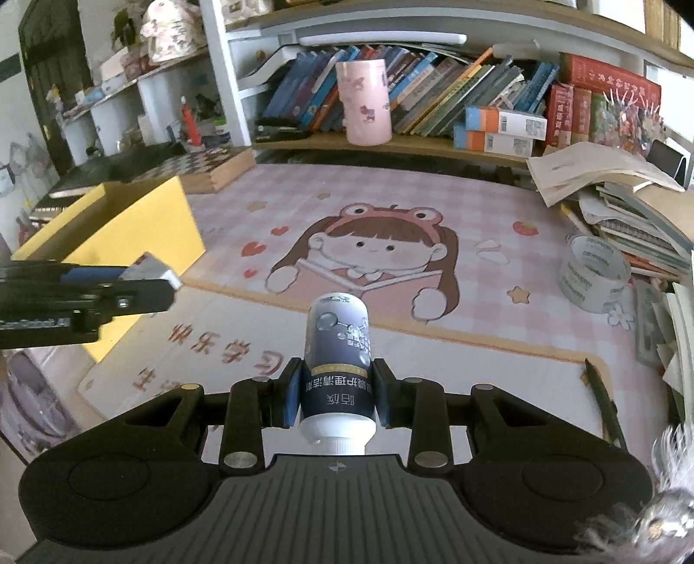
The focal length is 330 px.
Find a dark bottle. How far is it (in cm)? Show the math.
Position in the image: (338, 359)
Edges: (302, 376), (370, 371)
Size in pixels = sqrt((370 - 302)^2 + (376 - 371)^2) = 68 px
Physical size: about 2.6 cm
Distance = focal length * physical size / size in pixels = 330 * 2.6 / 68 = 12.6 cm
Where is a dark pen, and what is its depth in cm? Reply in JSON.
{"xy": [603, 398], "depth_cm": 18.0}
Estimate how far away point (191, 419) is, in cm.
7.1
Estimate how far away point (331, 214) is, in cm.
44.3
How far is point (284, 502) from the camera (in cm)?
4.5
